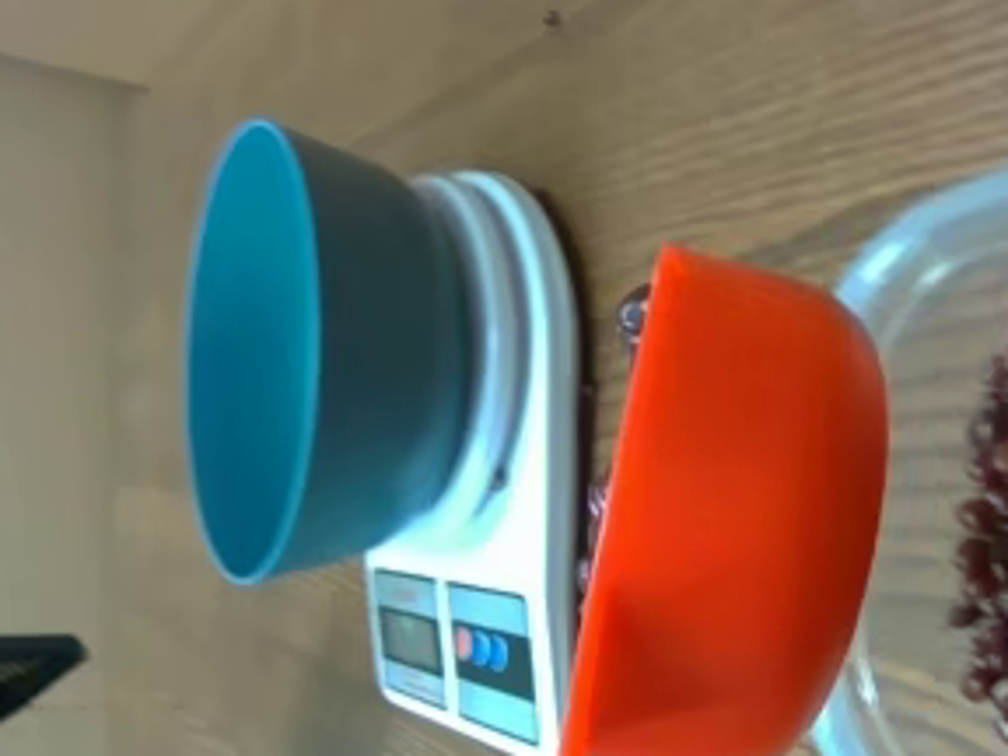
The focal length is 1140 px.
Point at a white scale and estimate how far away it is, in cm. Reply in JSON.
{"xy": [470, 582], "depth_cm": 43.1}
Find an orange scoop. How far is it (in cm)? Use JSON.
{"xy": [750, 453], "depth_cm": 10.7}
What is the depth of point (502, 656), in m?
0.418
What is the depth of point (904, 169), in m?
0.286
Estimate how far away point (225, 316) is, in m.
0.479
